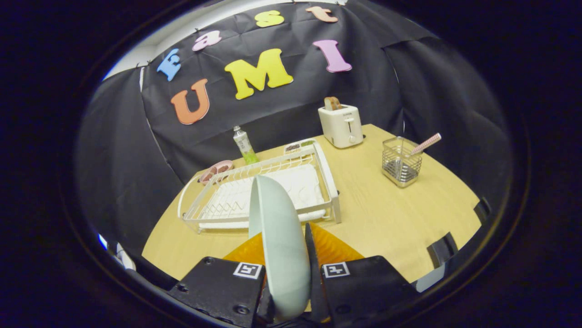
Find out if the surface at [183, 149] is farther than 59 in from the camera no
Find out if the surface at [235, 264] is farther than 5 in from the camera no
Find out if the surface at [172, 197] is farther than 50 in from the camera no
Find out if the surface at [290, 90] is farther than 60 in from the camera no
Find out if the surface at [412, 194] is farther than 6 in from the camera yes
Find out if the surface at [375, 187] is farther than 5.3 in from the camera yes
